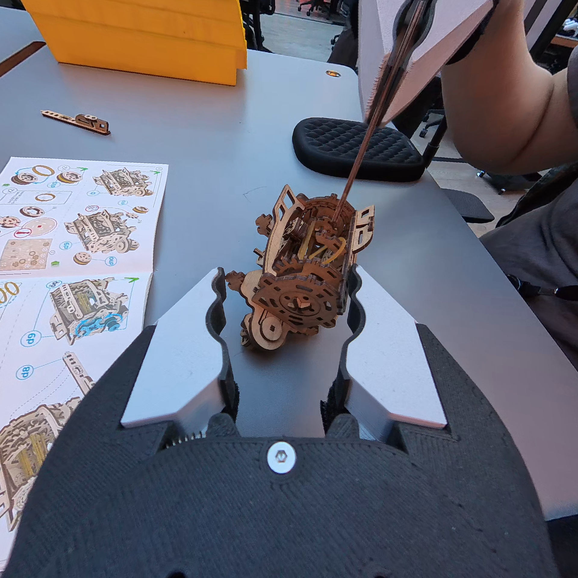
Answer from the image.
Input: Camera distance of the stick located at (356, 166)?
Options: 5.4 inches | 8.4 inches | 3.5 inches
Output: 5.4 inches
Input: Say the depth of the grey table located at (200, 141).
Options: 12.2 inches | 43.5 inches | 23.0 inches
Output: 12.2 inches
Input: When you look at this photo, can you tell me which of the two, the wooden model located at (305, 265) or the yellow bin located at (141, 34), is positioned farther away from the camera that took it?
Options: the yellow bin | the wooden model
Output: the yellow bin
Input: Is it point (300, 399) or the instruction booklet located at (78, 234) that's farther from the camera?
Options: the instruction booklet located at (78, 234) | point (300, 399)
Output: the instruction booklet located at (78, 234)
